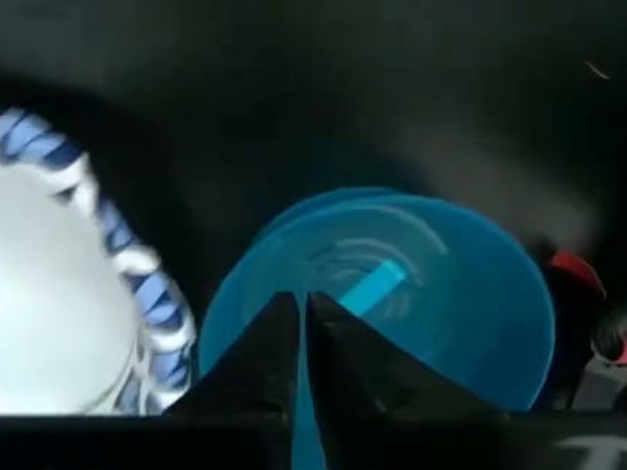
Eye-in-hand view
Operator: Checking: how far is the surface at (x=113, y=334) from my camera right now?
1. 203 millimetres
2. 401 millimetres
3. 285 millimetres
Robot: 1.
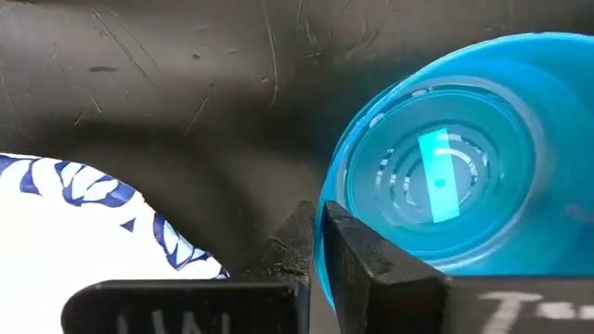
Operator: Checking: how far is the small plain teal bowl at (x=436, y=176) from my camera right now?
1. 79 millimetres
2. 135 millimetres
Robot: 2.
